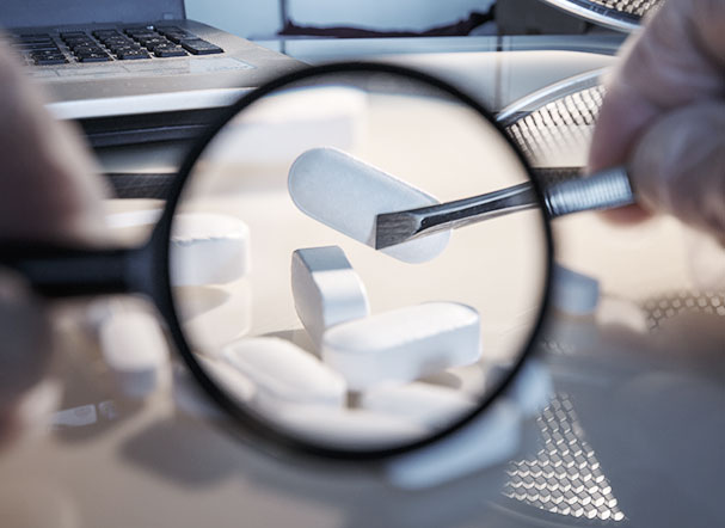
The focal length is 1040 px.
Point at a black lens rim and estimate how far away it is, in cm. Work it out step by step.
Location: (174, 327)
Edges: (300, 453), (354, 62)
Size in the image = √((354 − 300)² + (453 − 62)²) = 395 px
Physical size ≈ 6.5 cm
Depth = focal length × physical size / size in the image = 1040 × 6.5 / 395 = 17.1 cm
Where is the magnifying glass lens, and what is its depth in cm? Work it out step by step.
Location: (331, 275)
Edges: (299, 81), (410, 440)
Size in the image = √((410 − 299)² + (440 − 81)²) = 376 px
Physical size ≈ 7.8 cm
Depth = focal length × physical size / size in the image = 1040 × 7.8 / 376 = 21.6 cm
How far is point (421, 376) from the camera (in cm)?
19.9
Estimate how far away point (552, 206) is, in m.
0.178
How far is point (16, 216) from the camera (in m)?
0.179
